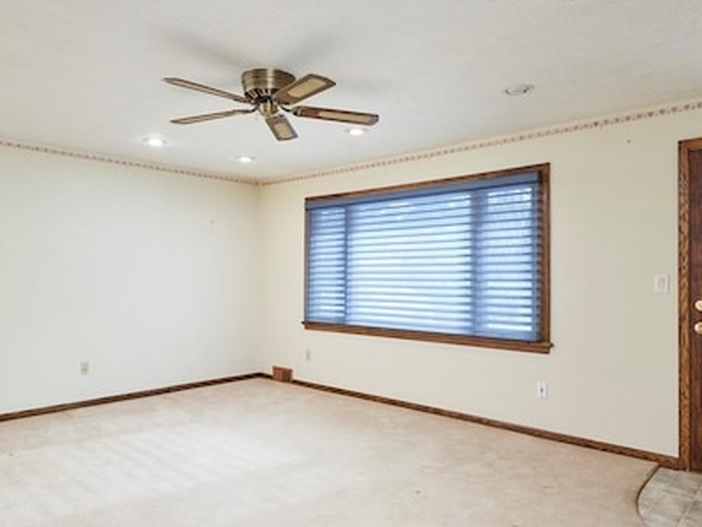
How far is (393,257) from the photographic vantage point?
214 inches

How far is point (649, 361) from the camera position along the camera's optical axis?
12.5 feet

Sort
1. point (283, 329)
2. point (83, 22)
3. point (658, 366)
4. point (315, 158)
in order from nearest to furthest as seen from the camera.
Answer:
point (83, 22)
point (658, 366)
point (315, 158)
point (283, 329)

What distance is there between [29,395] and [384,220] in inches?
139

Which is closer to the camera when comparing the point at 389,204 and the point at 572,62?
the point at 572,62

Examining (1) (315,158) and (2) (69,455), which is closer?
(2) (69,455)

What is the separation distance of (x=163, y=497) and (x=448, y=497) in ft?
5.18

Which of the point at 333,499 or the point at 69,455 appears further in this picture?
the point at 69,455

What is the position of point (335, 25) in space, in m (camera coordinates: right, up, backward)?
(-0.07, 1.06, -2.56)

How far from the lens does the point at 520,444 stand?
412 centimetres

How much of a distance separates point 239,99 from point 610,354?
3007 mm

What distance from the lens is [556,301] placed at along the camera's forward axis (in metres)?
4.27

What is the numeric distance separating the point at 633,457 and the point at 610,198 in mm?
1772

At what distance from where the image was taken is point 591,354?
4.07m

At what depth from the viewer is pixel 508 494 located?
3.20 m

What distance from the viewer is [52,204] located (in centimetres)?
508

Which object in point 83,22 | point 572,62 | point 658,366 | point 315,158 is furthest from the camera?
point 315,158

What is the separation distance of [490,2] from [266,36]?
102 cm

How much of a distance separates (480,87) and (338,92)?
850 millimetres

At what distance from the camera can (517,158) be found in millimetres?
4533

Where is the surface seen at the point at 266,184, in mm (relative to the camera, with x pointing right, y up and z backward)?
(-1002, 928, -6723)

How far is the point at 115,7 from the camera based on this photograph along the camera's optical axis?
239 centimetres

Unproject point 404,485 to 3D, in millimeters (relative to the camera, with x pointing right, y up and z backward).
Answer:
(312, -1301, -3318)
